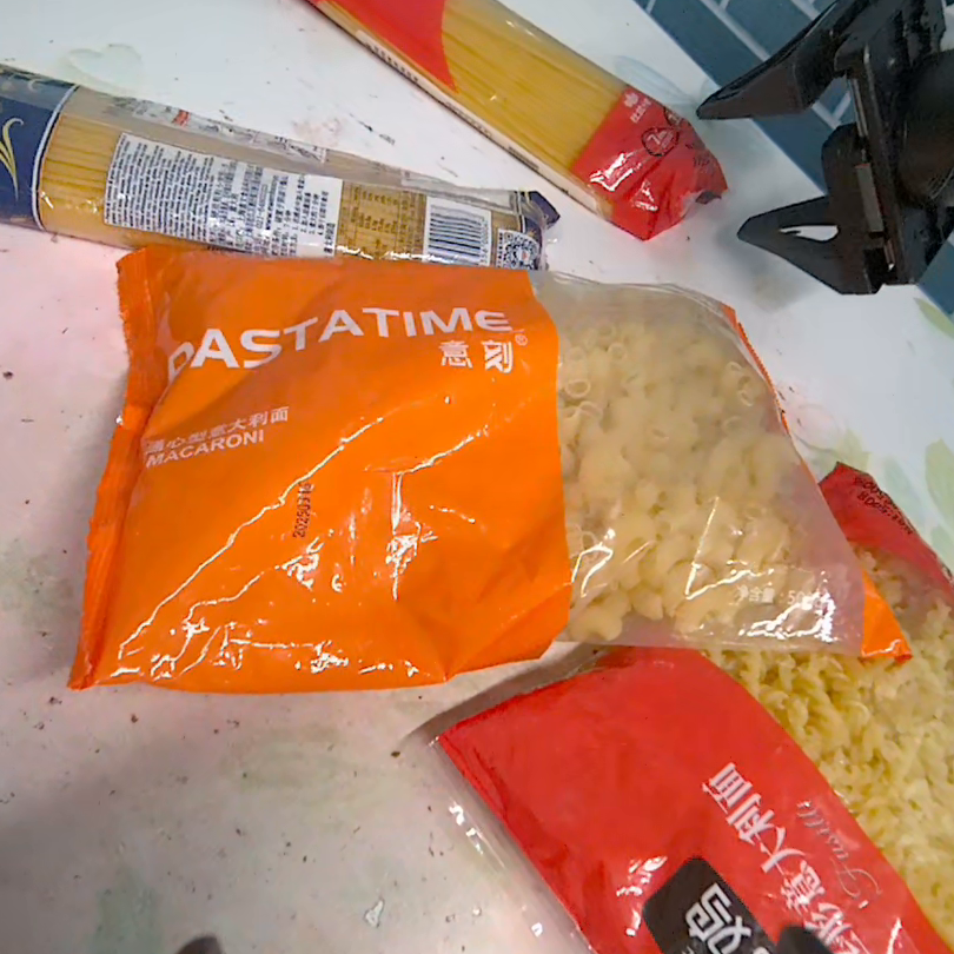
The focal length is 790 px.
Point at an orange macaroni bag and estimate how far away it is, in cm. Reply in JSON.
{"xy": [322, 471], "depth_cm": 25.0}
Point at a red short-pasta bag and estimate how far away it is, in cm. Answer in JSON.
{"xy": [801, 836], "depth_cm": 24.0}
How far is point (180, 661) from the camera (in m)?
0.219
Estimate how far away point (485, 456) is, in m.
0.274
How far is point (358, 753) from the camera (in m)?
0.260
